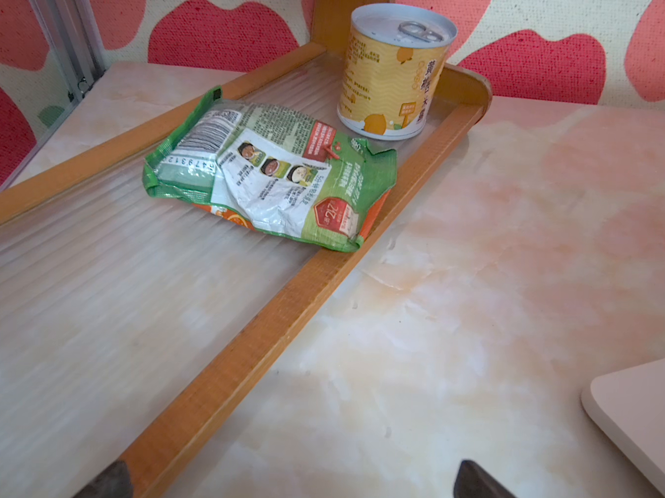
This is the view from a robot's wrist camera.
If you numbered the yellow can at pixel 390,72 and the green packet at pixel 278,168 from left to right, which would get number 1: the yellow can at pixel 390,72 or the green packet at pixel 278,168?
the green packet
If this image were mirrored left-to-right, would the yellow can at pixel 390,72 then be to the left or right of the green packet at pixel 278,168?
left
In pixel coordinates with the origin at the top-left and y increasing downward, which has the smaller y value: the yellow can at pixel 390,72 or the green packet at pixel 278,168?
the yellow can
